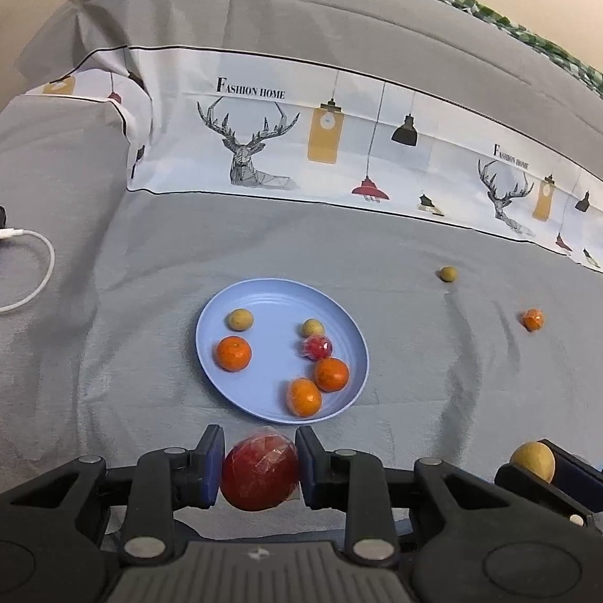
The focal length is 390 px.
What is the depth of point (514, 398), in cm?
46.3
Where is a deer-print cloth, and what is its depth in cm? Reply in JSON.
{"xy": [325, 143], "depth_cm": 68.1}
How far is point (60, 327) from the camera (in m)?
0.326
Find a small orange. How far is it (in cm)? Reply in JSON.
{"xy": [532, 318], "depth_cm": 55.3}
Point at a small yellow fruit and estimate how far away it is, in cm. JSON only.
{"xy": [446, 273], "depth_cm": 58.8}
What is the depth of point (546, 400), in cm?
47.0
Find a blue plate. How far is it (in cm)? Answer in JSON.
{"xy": [220, 326], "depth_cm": 44.6}
